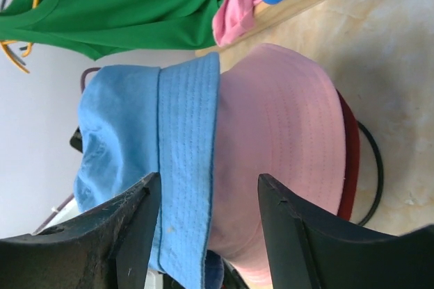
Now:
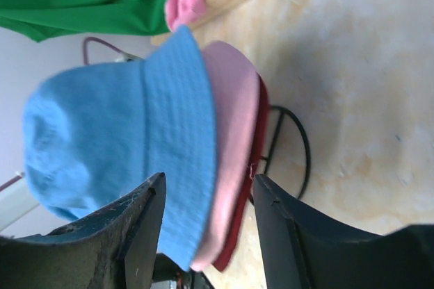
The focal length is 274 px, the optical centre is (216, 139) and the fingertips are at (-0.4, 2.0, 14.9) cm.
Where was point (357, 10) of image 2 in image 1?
[429, 25]
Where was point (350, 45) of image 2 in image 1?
[421, 62]
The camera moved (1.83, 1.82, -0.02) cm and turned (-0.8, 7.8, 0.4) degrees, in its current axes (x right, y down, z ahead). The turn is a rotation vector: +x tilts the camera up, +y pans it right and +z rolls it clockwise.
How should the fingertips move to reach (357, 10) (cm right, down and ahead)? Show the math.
Same point in image 1: (429, 25)
Lens distortion: small
Without the rotation = (429, 25) rotated by (0.8, -7.8, -0.4) degrees = (375, 30)
Shift in y = 30 − 10 = 20 px
Pixels from centre = 30 − 139 = -109 px
Depth = (focal length × move down − pixels from centre × move ahead) ÷ shift = (274 × 1.82 − (-109) × (-0.02)) ÷ 20 = (498.68 − 2.18) ÷ 20 = 496.5 ÷ 20 = 24.8 cm
Right of the camera ≈ 12.9 cm
Down from the camera ≈ -11.9 cm
From the fingertips = (right, down, depth) − fingertips = (12.9, -11.9, 24.8) − (-0.4, 2.0, 14.9) = (13.3, -13.9, 9.9) cm
Is that point where the fingertips would close? no
